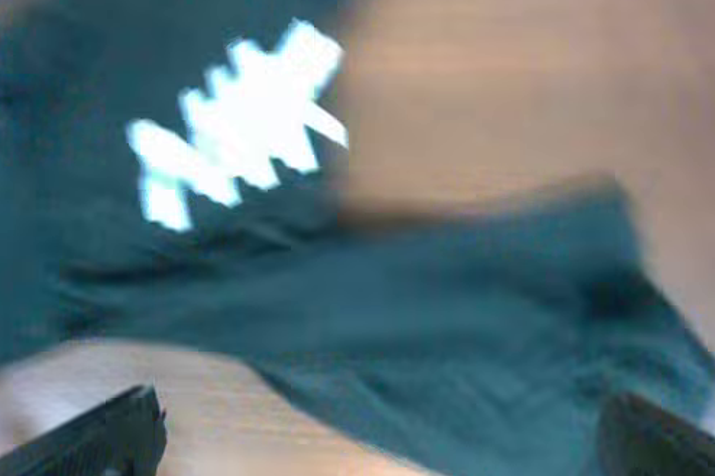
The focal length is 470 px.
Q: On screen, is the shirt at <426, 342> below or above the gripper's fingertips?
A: In the picture, the shirt at <426, 342> is above the gripper's fingertips.
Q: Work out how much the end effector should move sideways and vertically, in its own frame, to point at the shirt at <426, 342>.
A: Go 0.033 m right and 0.142 m down.
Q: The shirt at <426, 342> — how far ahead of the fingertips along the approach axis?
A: 0.214 m or so.
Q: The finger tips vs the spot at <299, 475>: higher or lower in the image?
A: The finger tips are higher in the image.
